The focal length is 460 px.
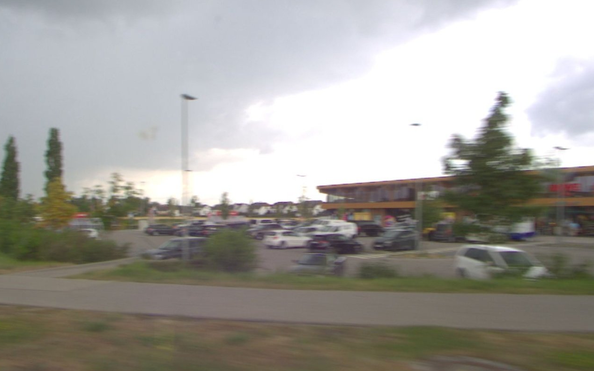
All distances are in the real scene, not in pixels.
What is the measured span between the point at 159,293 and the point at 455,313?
17.9 feet

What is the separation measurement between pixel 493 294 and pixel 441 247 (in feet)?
104

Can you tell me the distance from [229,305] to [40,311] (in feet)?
9.86

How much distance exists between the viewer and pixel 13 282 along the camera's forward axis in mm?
9990

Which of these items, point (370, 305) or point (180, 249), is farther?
point (180, 249)

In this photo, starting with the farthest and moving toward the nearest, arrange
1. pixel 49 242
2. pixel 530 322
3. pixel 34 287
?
pixel 49 242 → pixel 34 287 → pixel 530 322

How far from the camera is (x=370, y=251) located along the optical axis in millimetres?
34577

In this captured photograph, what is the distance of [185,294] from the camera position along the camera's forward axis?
342 inches

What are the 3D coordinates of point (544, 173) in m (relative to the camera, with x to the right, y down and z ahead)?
(6.91, -0.28, 13.63)

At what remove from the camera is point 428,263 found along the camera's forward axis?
28010mm

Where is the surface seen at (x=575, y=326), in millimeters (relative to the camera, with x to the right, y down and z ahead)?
(3779, 1869, 6483)

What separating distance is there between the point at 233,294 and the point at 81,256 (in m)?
8.83

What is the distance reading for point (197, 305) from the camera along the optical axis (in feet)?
24.7

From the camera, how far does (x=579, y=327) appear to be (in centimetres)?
645

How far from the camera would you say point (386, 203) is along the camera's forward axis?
75.7 meters

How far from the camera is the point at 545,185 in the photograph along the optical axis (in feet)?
45.1

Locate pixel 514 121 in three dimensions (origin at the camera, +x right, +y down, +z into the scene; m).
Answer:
(6.21, -1.74, 14.07)

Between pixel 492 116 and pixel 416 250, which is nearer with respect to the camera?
pixel 492 116

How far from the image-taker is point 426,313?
714cm

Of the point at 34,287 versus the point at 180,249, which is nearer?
the point at 34,287

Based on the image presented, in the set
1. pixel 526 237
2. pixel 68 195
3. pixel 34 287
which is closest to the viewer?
pixel 34 287

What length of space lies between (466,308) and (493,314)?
22.4 inches

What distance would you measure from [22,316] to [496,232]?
12256mm
